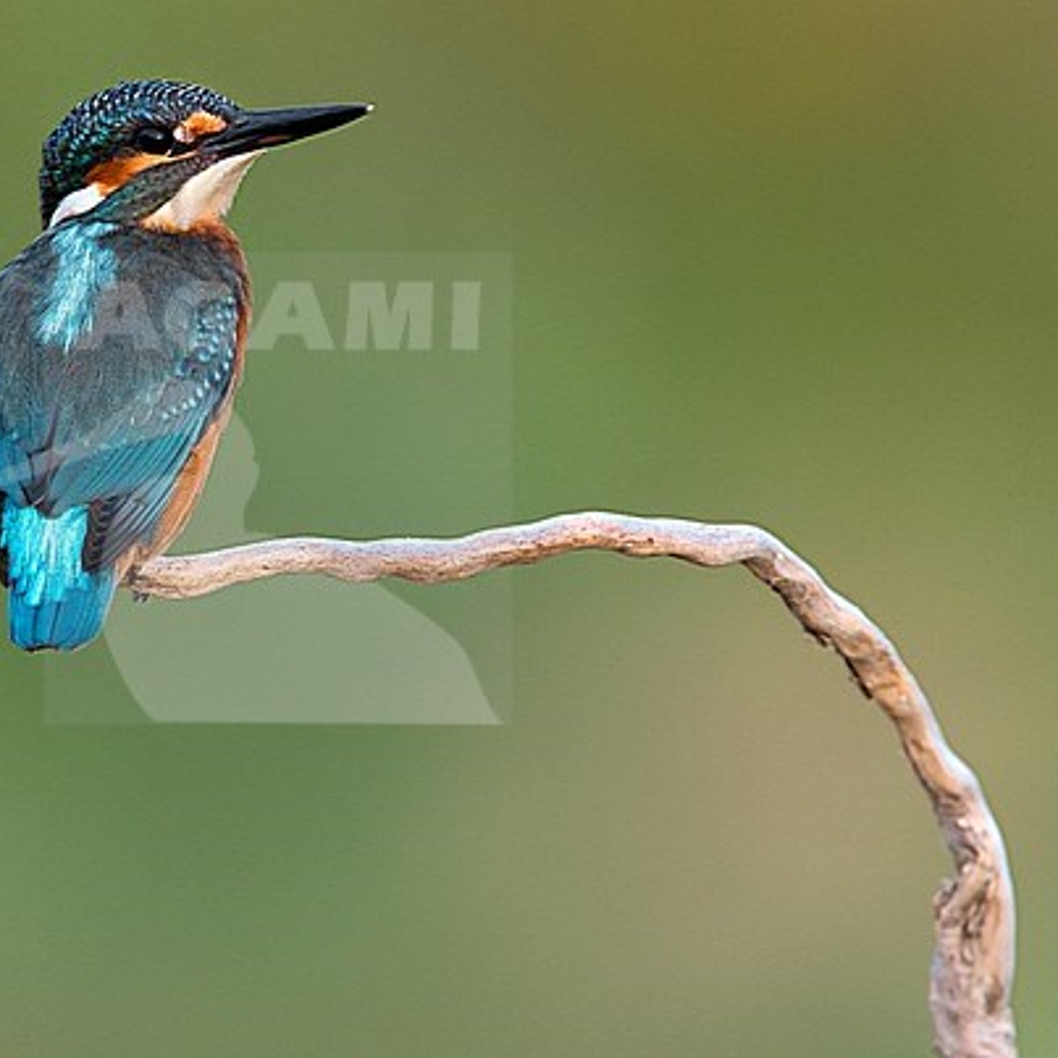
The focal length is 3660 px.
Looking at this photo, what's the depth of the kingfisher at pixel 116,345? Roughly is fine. 32 in
